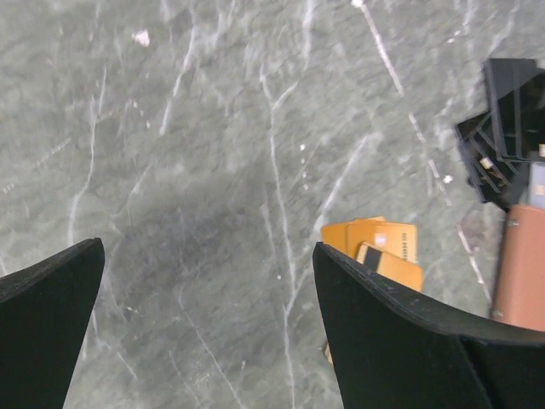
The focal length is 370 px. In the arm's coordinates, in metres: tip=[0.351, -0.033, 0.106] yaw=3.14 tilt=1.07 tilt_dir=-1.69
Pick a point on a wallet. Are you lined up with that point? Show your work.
Wallet: pixel (540, 283)
Where the gripper would land if lowered vertically: (183, 256)
Gap right in the picture ≈ 0.277 m
Gap up in the picture ≈ -0.017 m
Picture right, in the arm's axes = (cos(yaw), sin(yaw)) = (cos(3.14), sin(3.14)) = (-1.000, 0.002)
Picture up, in the arm's axes = (-sin(yaw), cos(yaw)) = (-0.002, -1.000)
Move = gap right · picture right + gap up · picture up = 0.277 · (-1.000, 0.002) + (-0.017) · (-0.002, -1.000) = (-0.277, 0.018) m
New position = tip + move = (0.351, -0.033) + (-0.277, 0.018) = (0.074, -0.015) m
Distance to move = √((-0.277)² + 0.018²) = 0.278 m
Lined up (within 0.02 m)? 0.278 ≥ 0.02, so no
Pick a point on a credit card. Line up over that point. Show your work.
Credit card: pixel (399, 270)
Where the gripper would land if lowered vertically: (183, 256)
Gap right in the picture ≈ 0.159 m
Gap up in the picture ≈ -0.008 m
Picture right, in the arm's axes = (cos(yaw), sin(yaw)) = (cos(3.14), sin(3.14)) = (-1.000, 0.002)
Picture up, in the arm's axes = (-sin(yaw), cos(yaw)) = (-0.002, -1.000)
Move = gap right · picture right + gap up · picture up = 0.159 · (-1.000, 0.002) + (-0.008) · (-0.002, -1.000) = (-0.159, 0.008) m
New position = tip + move = (0.351, -0.033) + (-0.159, 0.008) = (0.192, -0.025) m
Distance to move = √((-0.159)² + 0.008²) = 0.159 m
Lined up to begin with (within 0.02 m)? 0.159 ≥ 0.02, so no
